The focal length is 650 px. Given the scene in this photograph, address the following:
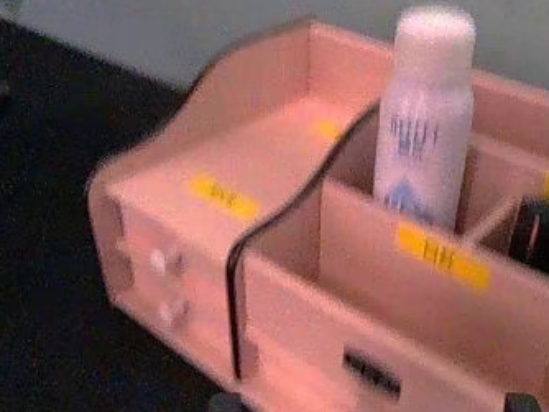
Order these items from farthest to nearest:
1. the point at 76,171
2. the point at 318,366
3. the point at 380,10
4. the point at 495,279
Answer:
the point at 76,171
the point at 380,10
the point at 318,366
the point at 495,279

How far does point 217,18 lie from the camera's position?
2.037 feet

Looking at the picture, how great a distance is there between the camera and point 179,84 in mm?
704

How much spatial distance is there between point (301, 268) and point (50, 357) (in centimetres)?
15.4

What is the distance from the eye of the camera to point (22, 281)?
438 millimetres

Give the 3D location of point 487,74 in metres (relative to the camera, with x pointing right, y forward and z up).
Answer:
(0.154, 0.453, 0.095)

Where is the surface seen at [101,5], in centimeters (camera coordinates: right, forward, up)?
(-18.9, 73.7, 22.2)

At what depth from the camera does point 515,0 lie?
1.367 feet

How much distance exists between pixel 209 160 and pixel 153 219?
0.062 m

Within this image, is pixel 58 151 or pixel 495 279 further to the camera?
pixel 58 151

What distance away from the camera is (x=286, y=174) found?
15.06 inches

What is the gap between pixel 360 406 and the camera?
11.31 inches

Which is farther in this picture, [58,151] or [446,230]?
[58,151]

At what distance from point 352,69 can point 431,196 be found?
155 mm

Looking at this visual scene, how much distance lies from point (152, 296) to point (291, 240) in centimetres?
11.5

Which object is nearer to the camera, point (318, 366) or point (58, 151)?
point (318, 366)

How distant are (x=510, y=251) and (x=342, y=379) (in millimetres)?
99

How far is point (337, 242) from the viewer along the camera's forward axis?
0.340 metres

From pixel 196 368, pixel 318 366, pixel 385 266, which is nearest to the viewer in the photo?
pixel 318 366

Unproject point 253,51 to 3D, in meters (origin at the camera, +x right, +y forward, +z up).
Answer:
(-0.012, 0.418, 0.099)

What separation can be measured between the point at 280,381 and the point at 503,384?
114 millimetres

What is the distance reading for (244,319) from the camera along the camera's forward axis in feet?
1.059

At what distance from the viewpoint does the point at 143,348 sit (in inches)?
15.10
